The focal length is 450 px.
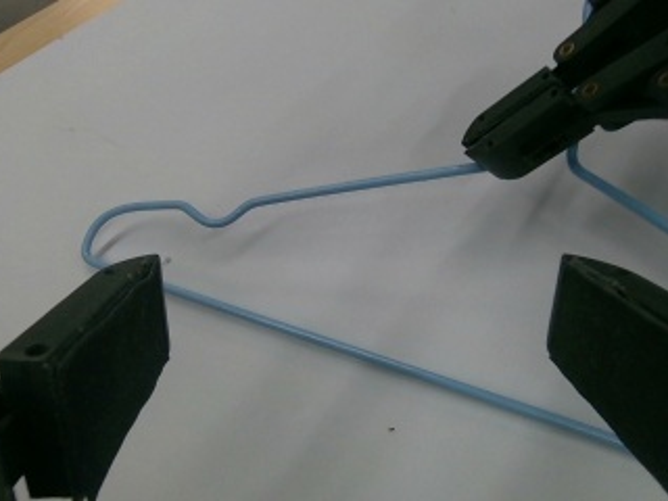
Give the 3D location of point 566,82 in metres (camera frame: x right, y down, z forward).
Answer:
(0.089, -0.065, 0.177)

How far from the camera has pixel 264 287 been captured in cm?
21.0

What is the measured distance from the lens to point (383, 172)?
242 millimetres

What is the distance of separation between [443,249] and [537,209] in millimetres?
52

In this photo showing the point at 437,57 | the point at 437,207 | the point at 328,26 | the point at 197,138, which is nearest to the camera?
the point at 437,207

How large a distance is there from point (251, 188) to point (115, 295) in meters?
0.170

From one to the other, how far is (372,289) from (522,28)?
21.3cm

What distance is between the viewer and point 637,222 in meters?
0.218

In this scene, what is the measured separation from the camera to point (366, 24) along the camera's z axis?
31.2 cm

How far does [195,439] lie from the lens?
0.577 ft

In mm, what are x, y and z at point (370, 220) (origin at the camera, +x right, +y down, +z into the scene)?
(18, -15, 227)

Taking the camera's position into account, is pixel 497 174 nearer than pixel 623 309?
No

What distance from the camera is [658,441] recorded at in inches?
2.90

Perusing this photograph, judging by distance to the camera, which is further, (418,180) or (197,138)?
(197,138)

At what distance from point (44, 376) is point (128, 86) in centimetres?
28.3

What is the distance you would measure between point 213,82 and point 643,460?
0.287 meters

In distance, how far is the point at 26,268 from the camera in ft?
0.729

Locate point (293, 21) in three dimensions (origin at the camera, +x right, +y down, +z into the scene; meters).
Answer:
(-0.029, -0.162, 0.319)

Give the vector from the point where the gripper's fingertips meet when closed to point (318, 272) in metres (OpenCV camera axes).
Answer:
(-0.011, 0.003, 0.099)

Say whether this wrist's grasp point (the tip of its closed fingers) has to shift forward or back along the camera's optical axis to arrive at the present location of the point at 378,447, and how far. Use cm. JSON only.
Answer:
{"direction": "forward", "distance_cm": 5.8}

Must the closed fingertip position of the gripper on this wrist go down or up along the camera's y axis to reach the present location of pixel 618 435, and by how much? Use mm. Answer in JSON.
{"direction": "down", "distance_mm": 25}

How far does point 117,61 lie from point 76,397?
31.0 centimetres

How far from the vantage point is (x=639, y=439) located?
0.077 m

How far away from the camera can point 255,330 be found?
0.653 ft

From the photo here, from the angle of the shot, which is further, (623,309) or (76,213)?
(76,213)

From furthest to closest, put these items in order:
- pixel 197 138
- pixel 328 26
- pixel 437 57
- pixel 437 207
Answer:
pixel 328 26 → pixel 437 57 → pixel 197 138 → pixel 437 207

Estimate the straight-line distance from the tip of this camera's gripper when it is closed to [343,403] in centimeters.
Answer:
8.6
